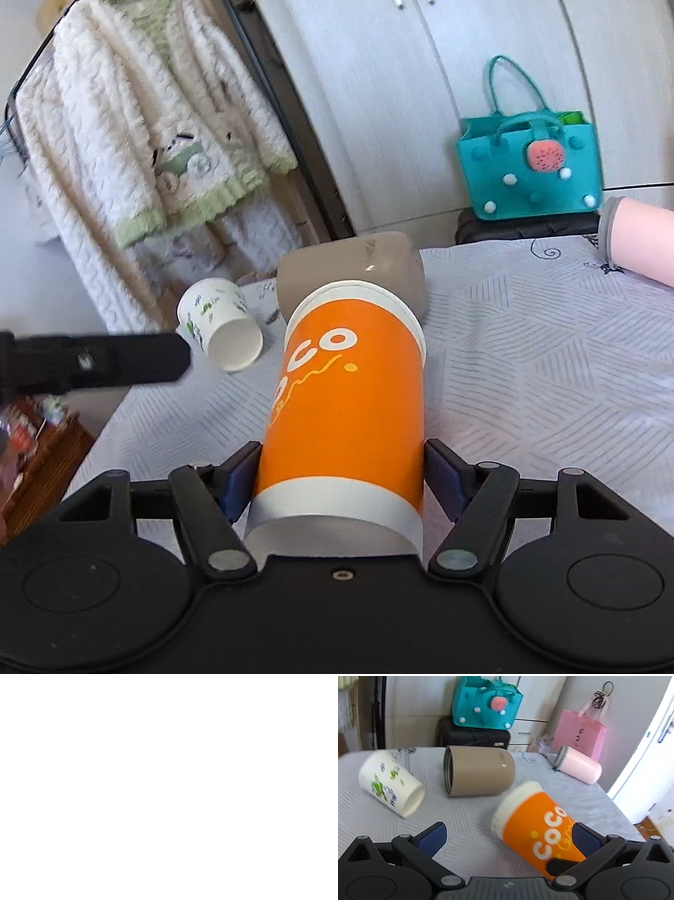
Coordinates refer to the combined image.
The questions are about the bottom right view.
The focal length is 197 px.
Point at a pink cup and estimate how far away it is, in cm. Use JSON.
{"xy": [579, 768], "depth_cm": 44.6}
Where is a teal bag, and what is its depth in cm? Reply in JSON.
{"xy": [486, 705], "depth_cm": 80.4}
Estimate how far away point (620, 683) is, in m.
0.81
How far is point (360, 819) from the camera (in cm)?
20.9
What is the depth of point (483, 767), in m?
0.28
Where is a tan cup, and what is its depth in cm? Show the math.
Pixel: (478, 775)
Opposite edges: (479, 746), (479, 796)
Apparent size = 796 - 746 = 50 px
True size ≈ 7.7 cm
Distance = focal length × true size / apparent size = 197 × 7.7 / 50 = 30.3 cm
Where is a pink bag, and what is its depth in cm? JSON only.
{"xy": [578, 734], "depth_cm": 102.4}
